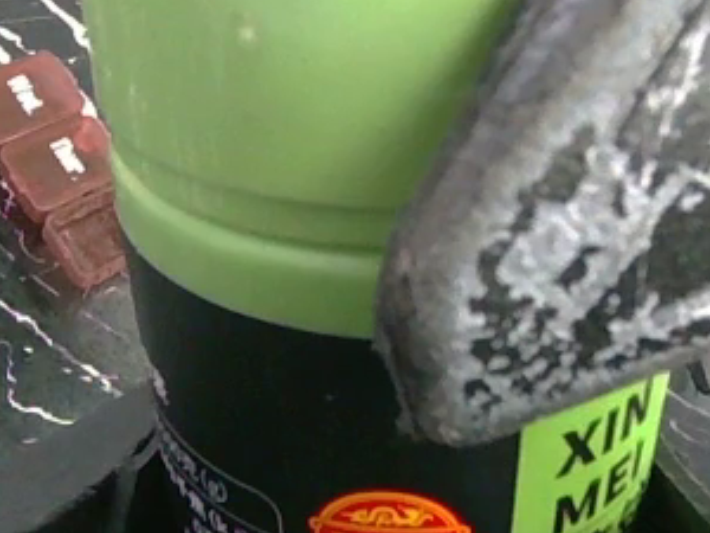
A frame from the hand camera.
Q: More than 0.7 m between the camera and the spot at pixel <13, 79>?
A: No
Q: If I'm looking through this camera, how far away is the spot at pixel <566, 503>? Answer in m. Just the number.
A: 0.073
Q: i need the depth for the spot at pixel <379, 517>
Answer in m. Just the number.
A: 0.070
